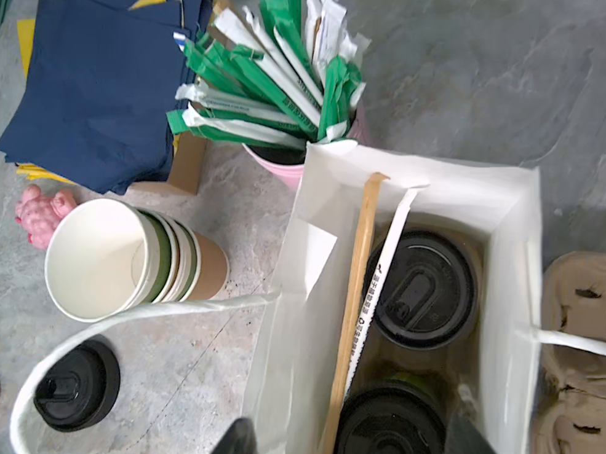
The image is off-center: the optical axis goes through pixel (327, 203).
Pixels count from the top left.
In the camera frame (x right, y down, z forward), what are the coordinates of the brown stirrer if the origin is placed at the point where the gripper's fingertips meet? Use inches. [0.2, 0.2, 6.3]
Position of the wrapped white straw w.r.t. the fingertips, camera axes x right, y down, z forward, in inches. [1.1, -1.2, 6.1]
Using the camera's axis convention (x right, y down, z forward), give the vector in inches that goes from the gripper's fingertips to the cardboard cup carrier. [8.5, 4.6, 10.0]
